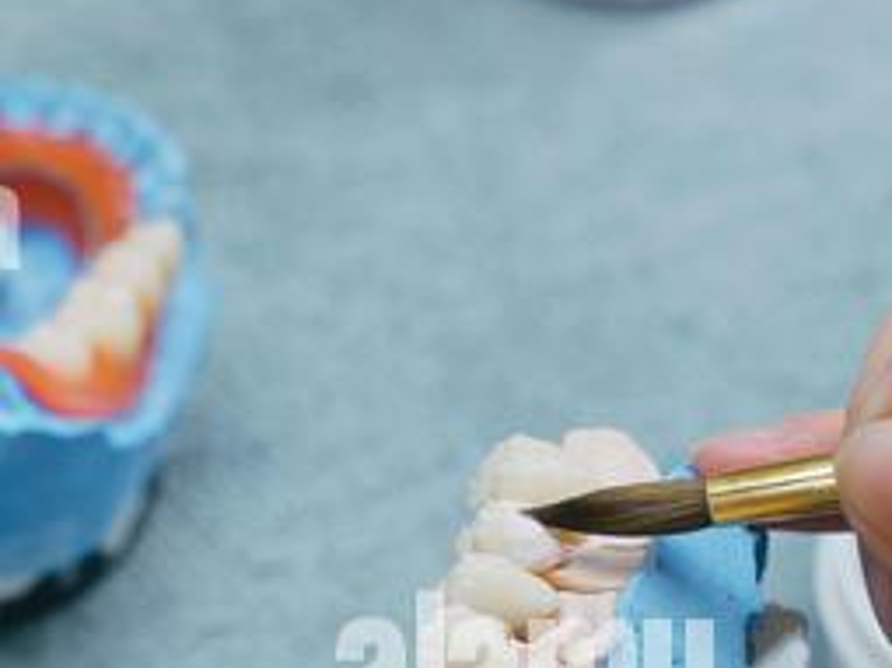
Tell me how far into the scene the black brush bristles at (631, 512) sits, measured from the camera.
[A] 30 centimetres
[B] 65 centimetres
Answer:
A
